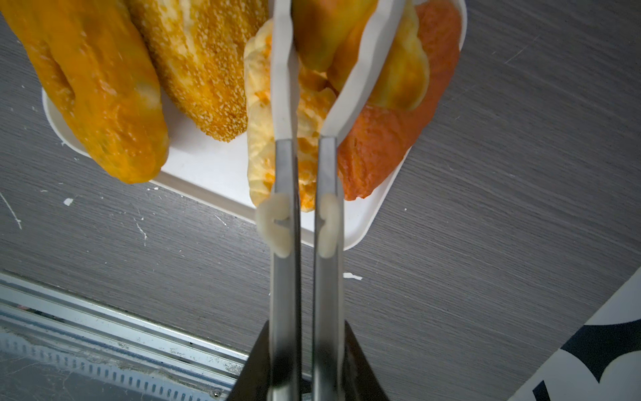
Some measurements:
The distance between the camera and the spot at pixel column 570, row 188 comes out to 212 mm.
The Euclidean distance from the spot at pixel column 468, row 243 to the spot at pixel column 106, row 283 measures 413 mm.
From the viewpoint of this photo, the spot at pixel column 468, row 90 is 189 mm away.
Looking at the spot at pixel column 429, row 159 and the spot at pixel column 106, row 283, what sits nearer the lens is the spot at pixel column 429, row 159.
Relative to the camera, the spot at pixel column 180, row 253 sits at a depth of 251 mm.
Along the camera's viewing axis, the spot at pixel column 468, row 243 is 234 mm out.
From the viewpoint of this photo, the spot at pixel column 255, row 45 is 124 mm away.
Taking depth into account, the spot at pixel column 570, row 188 and the spot at pixel column 429, row 159 are 137 mm apart.
